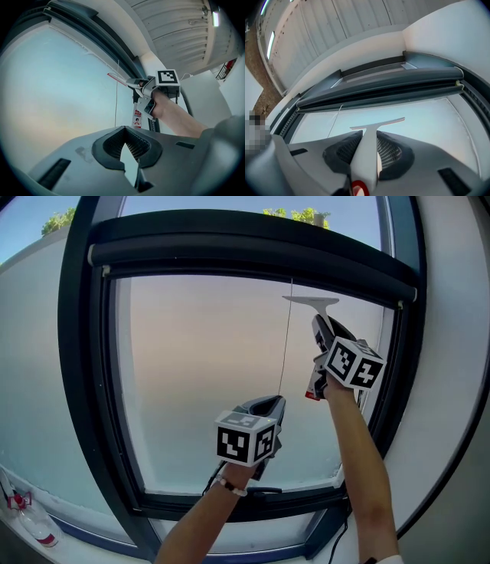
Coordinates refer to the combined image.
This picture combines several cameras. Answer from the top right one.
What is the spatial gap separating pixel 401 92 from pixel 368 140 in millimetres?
122

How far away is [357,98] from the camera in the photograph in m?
0.174

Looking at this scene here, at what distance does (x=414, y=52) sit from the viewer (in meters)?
0.423

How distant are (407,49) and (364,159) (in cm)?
93.2

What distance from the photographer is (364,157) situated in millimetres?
72

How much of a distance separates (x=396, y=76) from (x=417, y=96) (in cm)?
6.8

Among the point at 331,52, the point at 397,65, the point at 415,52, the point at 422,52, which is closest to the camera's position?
the point at 422,52

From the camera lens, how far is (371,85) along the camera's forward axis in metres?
0.159

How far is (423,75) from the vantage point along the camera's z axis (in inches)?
4.73

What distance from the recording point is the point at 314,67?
909 millimetres

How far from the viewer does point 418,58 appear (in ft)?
1.152

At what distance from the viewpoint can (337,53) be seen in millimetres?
752

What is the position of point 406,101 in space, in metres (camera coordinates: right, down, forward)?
(0.087, 0.007, 0.133)

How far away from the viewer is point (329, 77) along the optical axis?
2.258ft

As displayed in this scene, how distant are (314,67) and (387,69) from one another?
120.5 cm

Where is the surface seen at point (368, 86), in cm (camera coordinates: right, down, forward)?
(0.3, -2.9, 16.1)

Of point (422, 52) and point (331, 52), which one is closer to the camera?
point (422, 52)

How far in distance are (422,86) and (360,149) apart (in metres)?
0.182

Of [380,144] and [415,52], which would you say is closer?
[380,144]

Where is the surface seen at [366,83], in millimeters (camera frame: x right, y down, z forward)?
(-3, -36, 164)

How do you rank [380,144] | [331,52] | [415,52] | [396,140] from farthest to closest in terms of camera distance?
[331,52], [415,52], [380,144], [396,140]

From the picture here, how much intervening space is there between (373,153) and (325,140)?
0.066 m

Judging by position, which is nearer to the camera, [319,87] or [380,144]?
[380,144]
